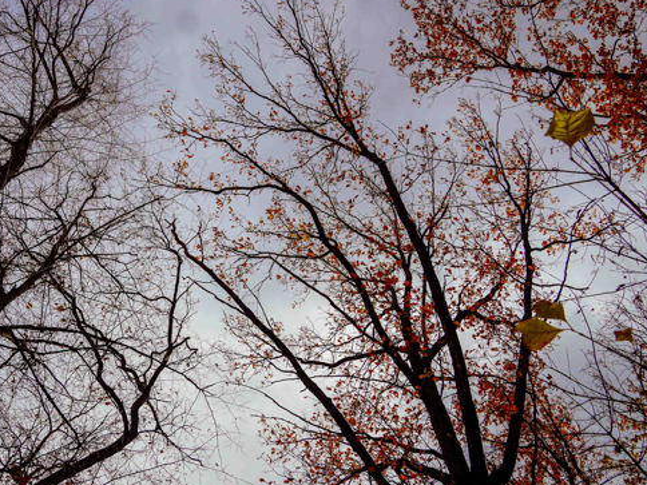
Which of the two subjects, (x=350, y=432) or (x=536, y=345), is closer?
(x=536, y=345)

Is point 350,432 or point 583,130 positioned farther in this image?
point 350,432

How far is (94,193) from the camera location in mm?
5898

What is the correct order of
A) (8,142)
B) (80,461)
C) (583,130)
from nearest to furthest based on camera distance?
(583,130) → (80,461) → (8,142)

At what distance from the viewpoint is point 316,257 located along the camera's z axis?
6986mm

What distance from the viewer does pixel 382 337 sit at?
250 inches

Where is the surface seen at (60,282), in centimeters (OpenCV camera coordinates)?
(-343, 52, 546)

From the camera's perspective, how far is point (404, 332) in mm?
7100

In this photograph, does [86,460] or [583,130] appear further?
[86,460]

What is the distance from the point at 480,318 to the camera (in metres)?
7.36

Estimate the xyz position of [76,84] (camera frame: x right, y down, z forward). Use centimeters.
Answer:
(-395, -254, 651)

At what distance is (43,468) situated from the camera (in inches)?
167

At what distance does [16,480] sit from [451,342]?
5028 millimetres

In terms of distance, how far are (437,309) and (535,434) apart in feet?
8.43

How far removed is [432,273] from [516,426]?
1967mm

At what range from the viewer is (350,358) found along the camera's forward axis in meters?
6.98

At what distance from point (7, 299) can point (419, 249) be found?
5.28 m

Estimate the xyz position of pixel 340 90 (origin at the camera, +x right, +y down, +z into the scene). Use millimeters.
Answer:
(273, -2849, 8292)

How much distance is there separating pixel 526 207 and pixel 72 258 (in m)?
6.32

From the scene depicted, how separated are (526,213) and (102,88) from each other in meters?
6.83

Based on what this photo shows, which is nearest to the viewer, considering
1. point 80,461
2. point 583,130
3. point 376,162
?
point 583,130

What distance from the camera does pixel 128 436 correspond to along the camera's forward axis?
17.6ft

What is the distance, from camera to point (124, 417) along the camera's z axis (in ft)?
17.6
